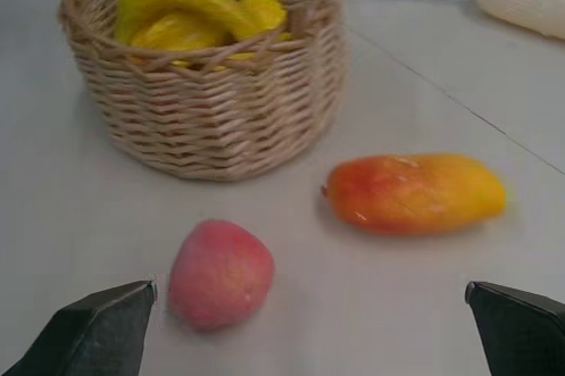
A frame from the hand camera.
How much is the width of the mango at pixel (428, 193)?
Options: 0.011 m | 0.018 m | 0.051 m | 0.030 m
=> 0.051 m
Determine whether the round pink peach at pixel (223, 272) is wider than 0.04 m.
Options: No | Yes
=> Yes
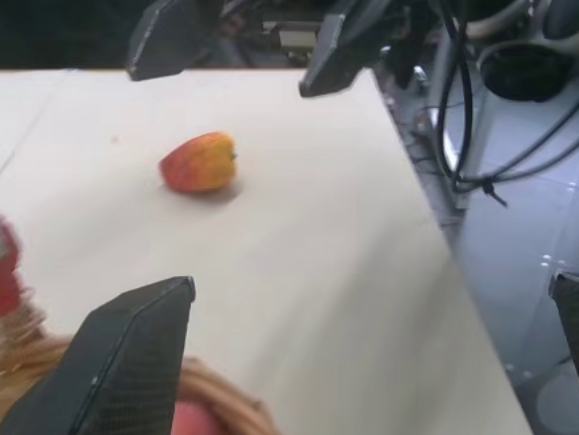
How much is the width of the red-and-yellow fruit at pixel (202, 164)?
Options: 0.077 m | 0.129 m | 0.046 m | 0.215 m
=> 0.046 m
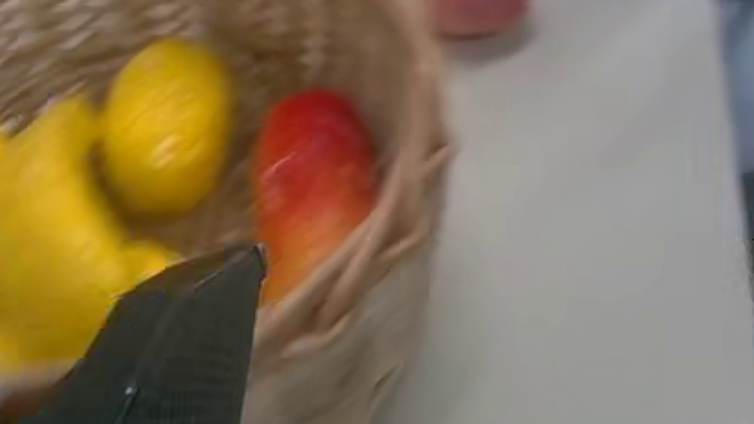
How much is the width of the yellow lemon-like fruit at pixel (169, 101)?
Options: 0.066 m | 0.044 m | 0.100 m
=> 0.044 m
